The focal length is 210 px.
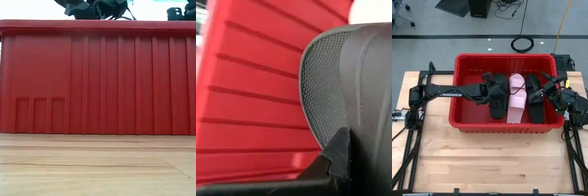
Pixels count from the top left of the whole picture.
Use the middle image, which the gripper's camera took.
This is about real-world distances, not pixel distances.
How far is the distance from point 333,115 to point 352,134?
31mm

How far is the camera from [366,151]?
0.077m

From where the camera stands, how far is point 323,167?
65mm

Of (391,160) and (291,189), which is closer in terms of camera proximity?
(291,189)

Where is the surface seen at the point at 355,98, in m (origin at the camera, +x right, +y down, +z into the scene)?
(0.026, 0.000, 0.086)

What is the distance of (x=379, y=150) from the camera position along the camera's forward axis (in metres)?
0.070

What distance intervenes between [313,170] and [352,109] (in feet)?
0.115

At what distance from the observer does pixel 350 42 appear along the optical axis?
0.095m

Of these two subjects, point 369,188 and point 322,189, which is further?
point 369,188

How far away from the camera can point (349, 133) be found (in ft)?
0.309

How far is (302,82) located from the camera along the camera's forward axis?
0.437 ft

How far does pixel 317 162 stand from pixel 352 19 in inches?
10.19

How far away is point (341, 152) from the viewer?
0.075 metres

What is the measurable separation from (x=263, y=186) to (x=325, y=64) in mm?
91

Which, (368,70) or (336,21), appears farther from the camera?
(336,21)

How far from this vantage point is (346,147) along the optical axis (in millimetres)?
79

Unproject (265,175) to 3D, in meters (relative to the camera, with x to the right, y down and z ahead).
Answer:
(-0.031, 0.090, 0.257)
